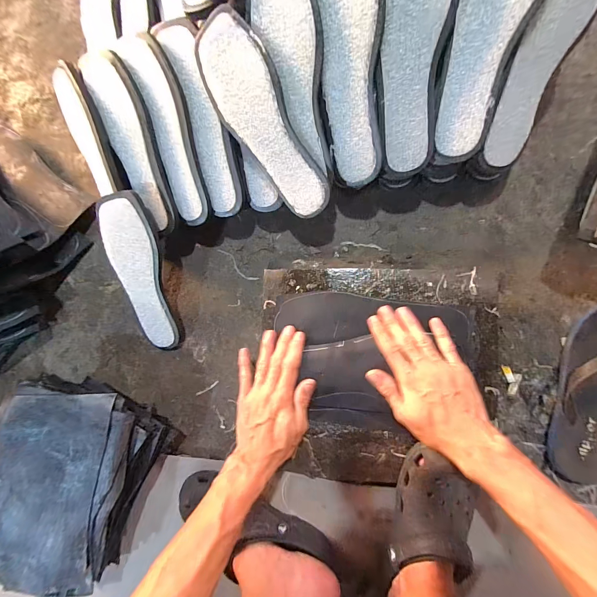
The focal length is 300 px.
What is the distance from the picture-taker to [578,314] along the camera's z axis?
0.438 m

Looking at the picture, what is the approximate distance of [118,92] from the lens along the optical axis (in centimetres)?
40.5

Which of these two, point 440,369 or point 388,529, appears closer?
point 440,369

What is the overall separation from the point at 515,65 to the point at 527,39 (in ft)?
0.081

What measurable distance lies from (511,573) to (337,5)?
0.760m

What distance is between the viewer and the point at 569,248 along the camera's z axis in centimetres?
44.6

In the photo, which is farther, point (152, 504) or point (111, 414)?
point (152, 504)

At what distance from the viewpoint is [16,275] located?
20.19 inches

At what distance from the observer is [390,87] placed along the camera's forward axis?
0.365 meters

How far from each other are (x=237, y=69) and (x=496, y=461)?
0.540 m

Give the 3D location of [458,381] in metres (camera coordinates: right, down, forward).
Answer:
(0.198, 0.103, 0.373)

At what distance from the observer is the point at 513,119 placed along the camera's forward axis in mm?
374

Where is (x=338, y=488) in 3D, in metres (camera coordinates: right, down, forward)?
(0.061, 0.290, 0.459)

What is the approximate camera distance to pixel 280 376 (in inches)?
16.58

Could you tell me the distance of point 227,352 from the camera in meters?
0.520

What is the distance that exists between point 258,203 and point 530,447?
1.787 feet

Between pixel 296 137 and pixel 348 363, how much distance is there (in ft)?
1.023

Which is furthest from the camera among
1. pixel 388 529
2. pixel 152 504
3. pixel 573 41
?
pixel 152 504

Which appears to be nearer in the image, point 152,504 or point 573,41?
point 573,41

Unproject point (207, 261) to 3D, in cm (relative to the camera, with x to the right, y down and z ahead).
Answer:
(-16.1, -6.6, 53.0)

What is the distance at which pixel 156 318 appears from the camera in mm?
494

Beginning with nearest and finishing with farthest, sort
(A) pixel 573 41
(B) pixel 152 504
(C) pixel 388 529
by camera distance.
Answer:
(A) pixel 573 41 → (C) pixel 388 529 → (B) pixel 152 504

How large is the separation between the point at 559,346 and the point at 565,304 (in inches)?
2.49
